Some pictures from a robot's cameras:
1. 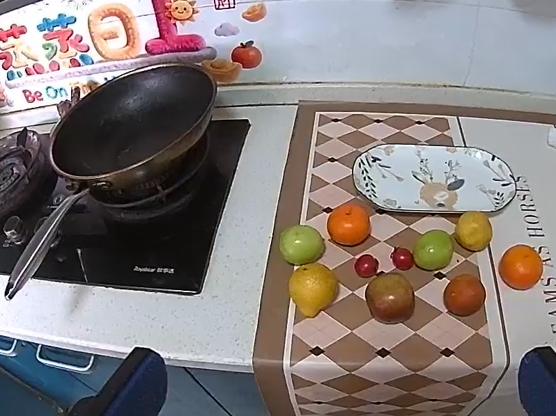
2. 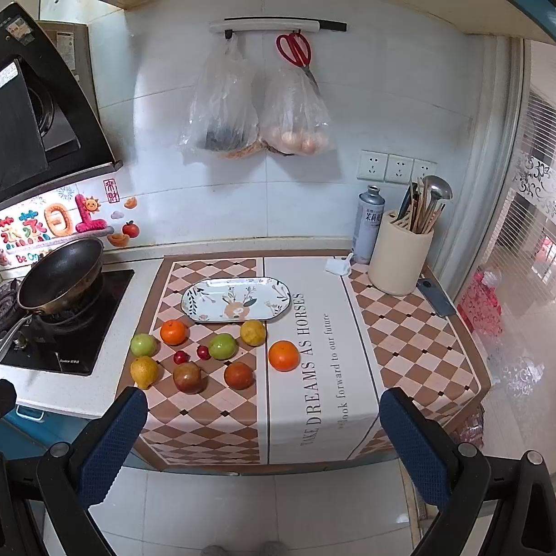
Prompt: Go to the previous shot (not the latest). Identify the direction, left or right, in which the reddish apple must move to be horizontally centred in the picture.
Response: left

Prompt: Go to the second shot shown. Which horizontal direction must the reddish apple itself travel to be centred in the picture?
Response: right

